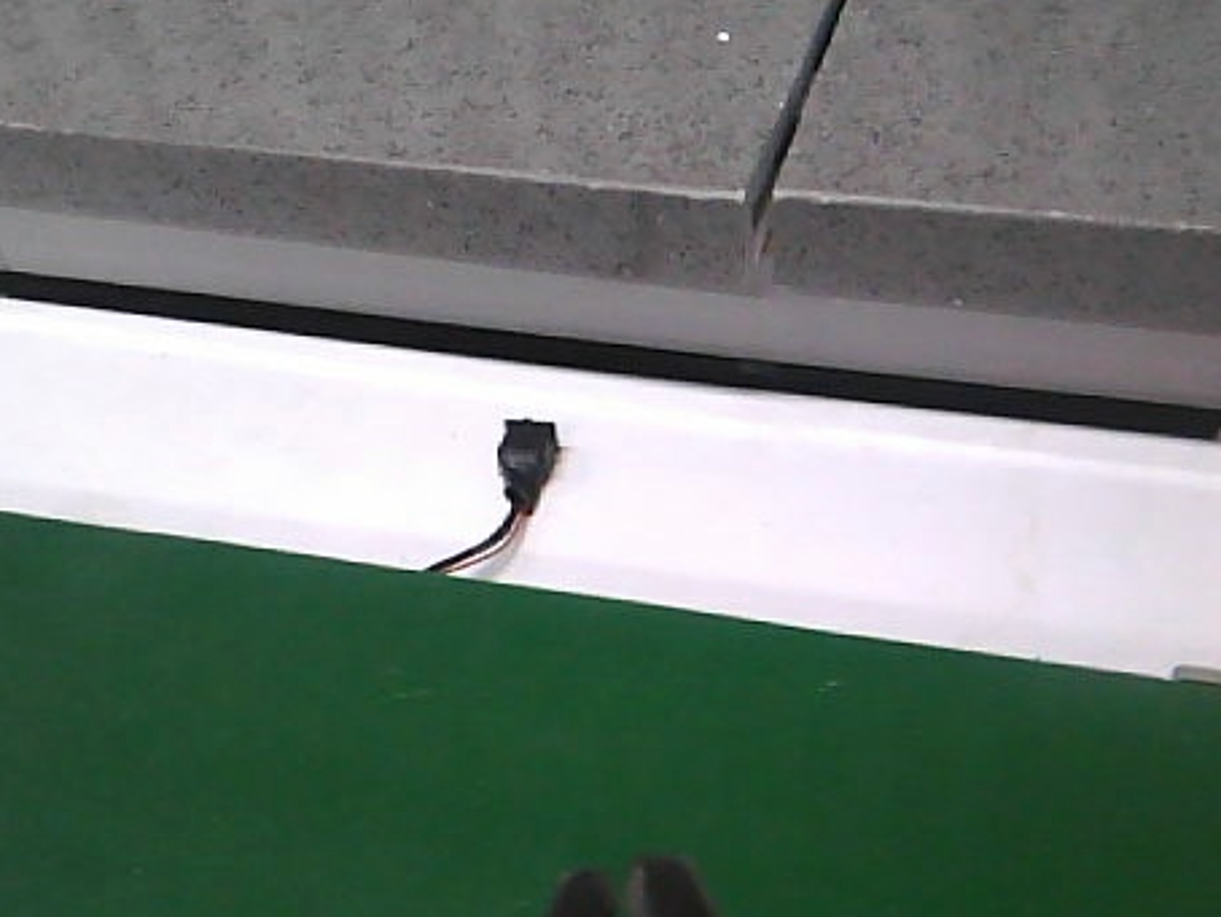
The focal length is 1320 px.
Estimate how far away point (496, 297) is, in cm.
54.7
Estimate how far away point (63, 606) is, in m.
0.400
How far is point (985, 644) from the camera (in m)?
0.446
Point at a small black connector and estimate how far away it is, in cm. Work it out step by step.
Position in the image: (528, 450)
Endpoints: (528, 420), (528, 512)
Size in pixels = 512 − 420 = 92 px
True size ≈ 3.6 cm
Distance = focal length × true size ÷ size in pixels = 1320 × 3.6 ÷ 92 = 51.7 cm
